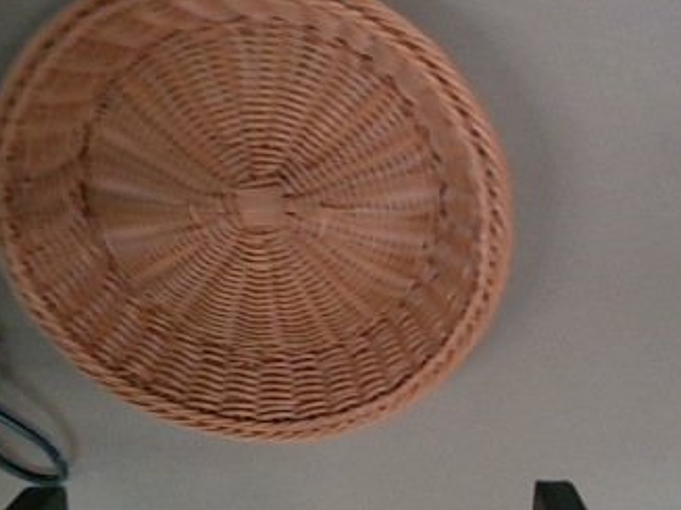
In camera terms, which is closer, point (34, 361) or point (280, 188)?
point (280, 188)

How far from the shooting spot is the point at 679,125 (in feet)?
1.500

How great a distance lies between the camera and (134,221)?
50.9 centimetres

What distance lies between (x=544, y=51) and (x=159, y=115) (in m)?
0.225

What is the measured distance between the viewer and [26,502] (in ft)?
0.469

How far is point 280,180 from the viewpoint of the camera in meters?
0.483

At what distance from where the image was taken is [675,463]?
1.874 ft

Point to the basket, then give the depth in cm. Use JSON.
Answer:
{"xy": [250, 196], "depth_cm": 49.1}

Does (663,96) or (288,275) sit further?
(288,275)

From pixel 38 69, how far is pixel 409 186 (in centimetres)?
20.9

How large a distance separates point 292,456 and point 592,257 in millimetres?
263

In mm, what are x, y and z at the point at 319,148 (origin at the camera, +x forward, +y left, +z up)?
(471, 11, 62)

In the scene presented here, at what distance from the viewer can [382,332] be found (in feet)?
1.700

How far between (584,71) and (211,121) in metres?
0.217

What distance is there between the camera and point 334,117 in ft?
1.515

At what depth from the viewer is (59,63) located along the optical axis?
43.1 cm

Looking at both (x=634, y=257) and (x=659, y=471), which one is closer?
(x=634, y=257)

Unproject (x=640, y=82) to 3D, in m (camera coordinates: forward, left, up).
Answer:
(0.448, -0.173, 0.100)
